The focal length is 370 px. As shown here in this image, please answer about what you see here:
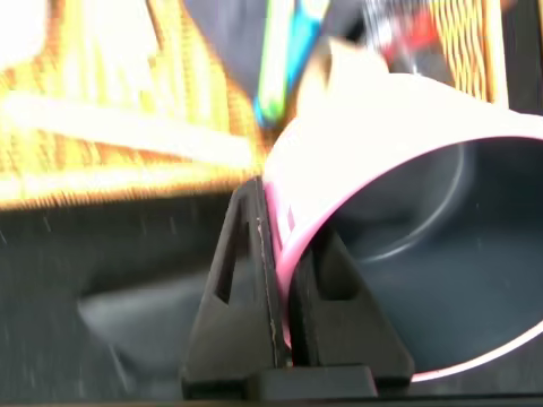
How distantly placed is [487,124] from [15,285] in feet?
0.869

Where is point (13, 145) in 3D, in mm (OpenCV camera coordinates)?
(-165, -37, 219)

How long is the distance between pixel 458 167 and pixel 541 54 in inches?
10.66

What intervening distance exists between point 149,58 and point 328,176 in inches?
8.17

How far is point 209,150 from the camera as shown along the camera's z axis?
0.236 m

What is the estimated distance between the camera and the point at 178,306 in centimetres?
20.0

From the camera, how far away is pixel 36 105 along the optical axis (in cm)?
21.9

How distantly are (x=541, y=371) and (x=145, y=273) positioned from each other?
0.307 m

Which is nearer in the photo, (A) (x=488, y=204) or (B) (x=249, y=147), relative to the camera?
(A) (x=488, y=204)

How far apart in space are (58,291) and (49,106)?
0.393 ft

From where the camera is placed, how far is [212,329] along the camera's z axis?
6.7cm

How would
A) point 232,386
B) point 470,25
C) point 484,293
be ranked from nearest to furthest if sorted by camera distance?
1. point 232,386
2. point 484,293
3. point 470,25

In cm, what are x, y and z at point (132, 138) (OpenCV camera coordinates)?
(-8.8, -4.1, 22.4)

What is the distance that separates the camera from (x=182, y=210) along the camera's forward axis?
0.818ft

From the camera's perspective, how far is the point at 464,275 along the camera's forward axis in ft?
0.417

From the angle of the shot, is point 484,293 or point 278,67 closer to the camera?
point 484,293

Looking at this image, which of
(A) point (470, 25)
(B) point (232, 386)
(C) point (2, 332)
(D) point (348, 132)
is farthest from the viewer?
(A) point (470, 25)

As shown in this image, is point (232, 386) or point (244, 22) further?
point (244, 22)

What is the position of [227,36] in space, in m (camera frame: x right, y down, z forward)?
(-0.028, -0.105, 0.228)

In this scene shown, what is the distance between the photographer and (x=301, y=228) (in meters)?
0.075

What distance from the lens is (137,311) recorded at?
0.640ft

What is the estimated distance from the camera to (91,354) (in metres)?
0.228

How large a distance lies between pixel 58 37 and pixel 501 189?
259 mm
